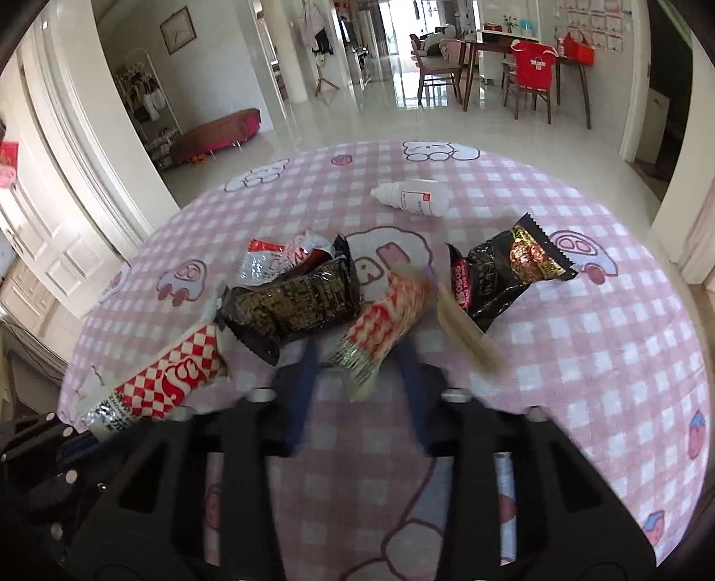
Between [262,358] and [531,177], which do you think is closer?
[262,358]

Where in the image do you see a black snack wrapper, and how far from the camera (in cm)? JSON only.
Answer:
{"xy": [294, 299], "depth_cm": 13.5}

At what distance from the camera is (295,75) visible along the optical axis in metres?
3.002

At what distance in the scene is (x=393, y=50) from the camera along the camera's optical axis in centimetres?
370.3

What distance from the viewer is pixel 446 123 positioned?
1936 mm

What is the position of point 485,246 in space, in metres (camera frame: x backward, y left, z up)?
(-0.136, -0.067, 0.016)

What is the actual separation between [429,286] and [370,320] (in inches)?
1.58

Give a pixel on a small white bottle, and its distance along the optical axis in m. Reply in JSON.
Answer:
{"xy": [415, 196], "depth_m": 0.175}

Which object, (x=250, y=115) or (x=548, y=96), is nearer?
(x=548, y=96)

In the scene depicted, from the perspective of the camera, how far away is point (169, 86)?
207.8 centimetres

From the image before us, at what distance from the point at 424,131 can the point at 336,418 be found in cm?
218.1

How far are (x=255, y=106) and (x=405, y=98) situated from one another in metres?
1.635

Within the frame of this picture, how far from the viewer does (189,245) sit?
223mm

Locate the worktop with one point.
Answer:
[603, 380]

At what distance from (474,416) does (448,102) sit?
9.895 feet

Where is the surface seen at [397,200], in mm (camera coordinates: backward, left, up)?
(-185, -26, 52)

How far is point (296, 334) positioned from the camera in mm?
138

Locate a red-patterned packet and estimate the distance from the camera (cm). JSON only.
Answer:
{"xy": [384, 326], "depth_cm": 11.7}

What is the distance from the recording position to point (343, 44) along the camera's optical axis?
9.932ft

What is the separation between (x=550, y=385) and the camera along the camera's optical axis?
0.097m

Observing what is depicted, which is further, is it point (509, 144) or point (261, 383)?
point (509, 144)
